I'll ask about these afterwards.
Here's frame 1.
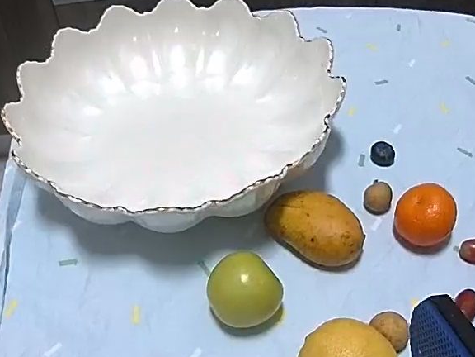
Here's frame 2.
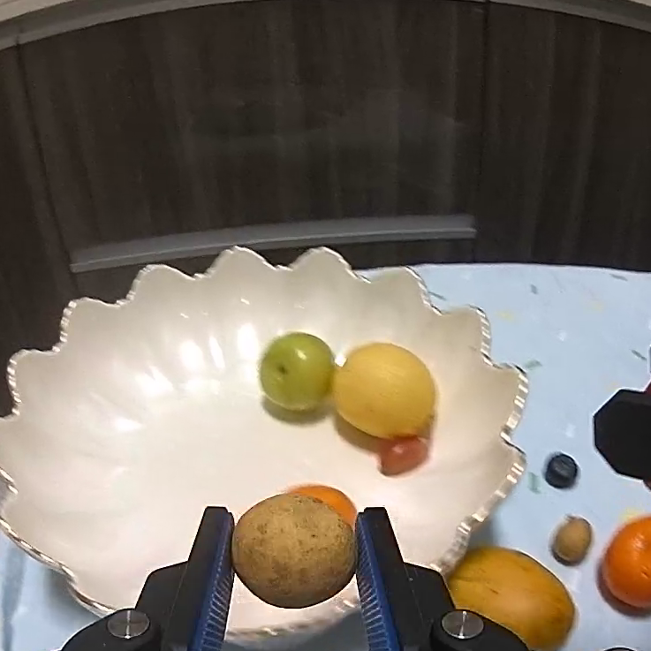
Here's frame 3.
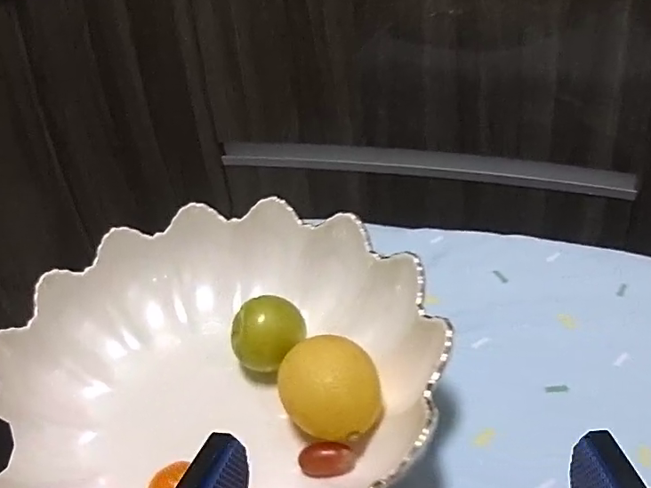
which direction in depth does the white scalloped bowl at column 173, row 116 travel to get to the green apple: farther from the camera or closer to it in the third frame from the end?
Closer

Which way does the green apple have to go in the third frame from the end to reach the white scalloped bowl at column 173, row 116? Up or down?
Up

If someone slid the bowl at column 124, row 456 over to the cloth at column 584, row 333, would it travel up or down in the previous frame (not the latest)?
Up

